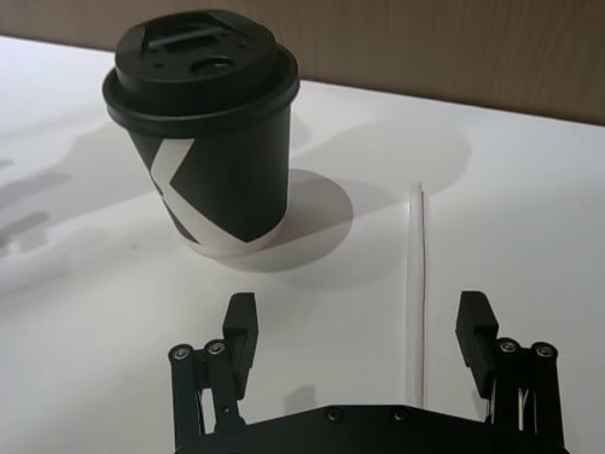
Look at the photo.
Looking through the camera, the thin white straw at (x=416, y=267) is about 256 mm away.
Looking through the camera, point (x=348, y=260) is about 263 mm away.
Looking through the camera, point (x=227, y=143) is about 206 mm away.
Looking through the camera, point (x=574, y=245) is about 262 mm away.
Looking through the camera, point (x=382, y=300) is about 242 mm away.
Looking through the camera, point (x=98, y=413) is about 205 mm away.
